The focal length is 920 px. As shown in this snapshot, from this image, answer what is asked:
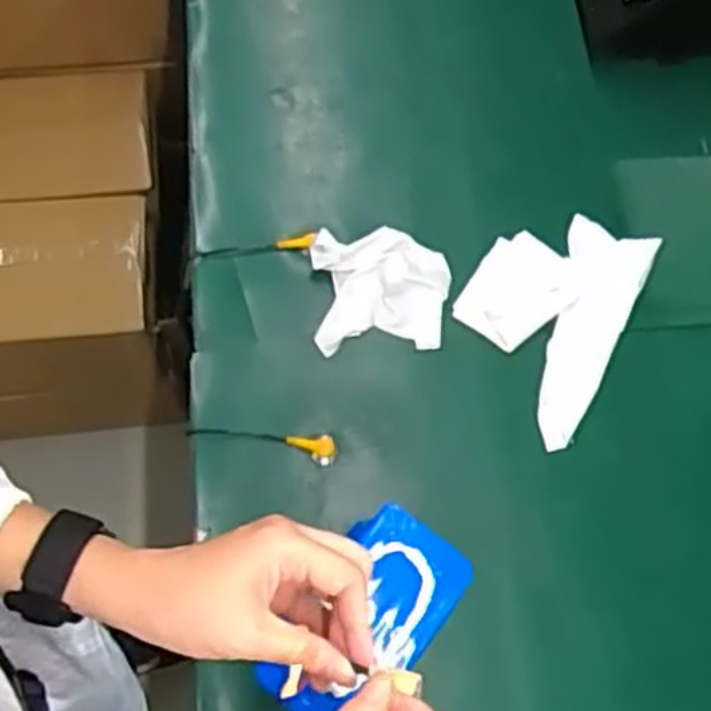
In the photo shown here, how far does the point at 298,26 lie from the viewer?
38.24 inches

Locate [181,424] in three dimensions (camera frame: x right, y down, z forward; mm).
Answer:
(-311, 121, 1626)

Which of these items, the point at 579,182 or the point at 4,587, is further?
the point at 579,182

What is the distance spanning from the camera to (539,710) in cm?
74.4

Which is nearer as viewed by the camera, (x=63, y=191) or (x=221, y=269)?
(x=221, y=269)

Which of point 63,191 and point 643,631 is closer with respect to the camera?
point 643,631

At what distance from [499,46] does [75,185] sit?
642 mm

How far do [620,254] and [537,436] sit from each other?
199 mm

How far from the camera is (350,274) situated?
0.825 metres

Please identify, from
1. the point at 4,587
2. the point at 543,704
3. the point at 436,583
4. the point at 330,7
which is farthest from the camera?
the point at 330,7

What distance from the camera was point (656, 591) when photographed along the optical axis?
30.29 inches

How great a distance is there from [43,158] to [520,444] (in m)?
0.835

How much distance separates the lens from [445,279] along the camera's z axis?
0.829m

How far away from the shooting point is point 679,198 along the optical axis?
90.2 centimetres

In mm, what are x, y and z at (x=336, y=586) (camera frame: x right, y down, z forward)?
(-10, 116, 469)

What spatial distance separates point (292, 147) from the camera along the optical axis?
88.4cm

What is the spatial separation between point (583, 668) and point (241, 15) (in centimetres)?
71.5

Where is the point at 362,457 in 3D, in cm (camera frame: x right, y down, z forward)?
(0.6, 8.7, 79.2)

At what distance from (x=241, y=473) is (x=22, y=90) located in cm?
85.6

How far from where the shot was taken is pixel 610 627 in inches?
30.03

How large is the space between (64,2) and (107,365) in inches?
20.81

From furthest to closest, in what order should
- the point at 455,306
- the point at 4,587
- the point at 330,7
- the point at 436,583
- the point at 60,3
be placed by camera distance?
the point at 60,3
the point at 330,7
the point at 455,306
the point at 436,583
the point at 4,587

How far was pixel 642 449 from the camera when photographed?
801 millimetres
